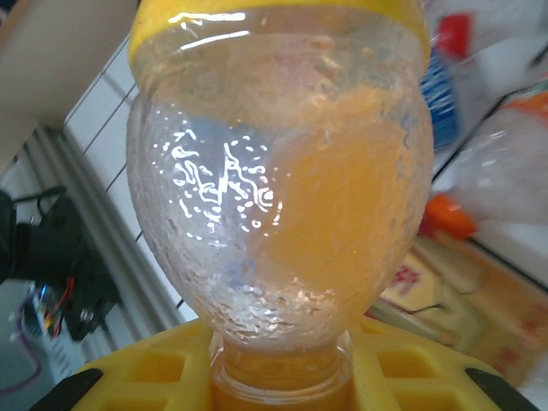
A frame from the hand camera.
Estimate the distance from the camera to the spot at pixel 533,153. 6.6 inches
The spot at pixel 175,334 further away than the spot at pixel 150,301? (Y/N) N
What is the distance between the camera and the spot at pixel 546,278? 7.4 inches
How far does the camera sit from the spot at pixel 283,360? 2.5 inches
How far does the spot at pixel 455,26 lie from the point of view of this shot? 8.4 inches
Estimate the distance from the camera to the spot at pixel 128,286. 13.7 inches
Measure how far the spot at pixel 175,334 and the spot at pixel 546,278 are from each other. 8.1 inches
